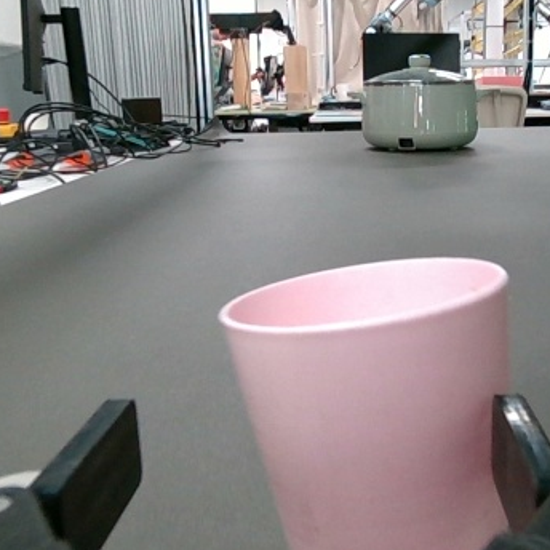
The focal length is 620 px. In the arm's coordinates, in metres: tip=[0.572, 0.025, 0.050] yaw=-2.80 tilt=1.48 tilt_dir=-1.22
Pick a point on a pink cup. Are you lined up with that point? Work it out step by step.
Pink cup: at (373, 366)
Where the gripper would land if it went straight down: below the picture
Error right in the picture ~ 0.014 m
Error up in the picture ~ -0.020 m, ignoring height (the point only appears above the landing spot because of the viewpoint)
Picture right, in the arm's axes = (cos(yaw), sin(yaw)) = (cos(-2.80), sin(-2.80)) = (-0.942, -0.335)
Picture up, in the arm's axes = (-sin(yaw), cos(yaw)) = (0.335, -0.942)
Move = error right * picture right + error up * picture up = 0.014 * (-0.942, -0.335) + (-0.020) * (0.335, -0.942) = (-0.020, 0.014) m
New position = tip + move = (0.572, 0.025) + (-0.020, 0.014) = (0.552, 0.039) m
Distance to move = sqrt((-0.020)**2 + 0.014**2) = 0.024 m
Lined up (within 0.02 m)? 0.024 >= 0.02, so no
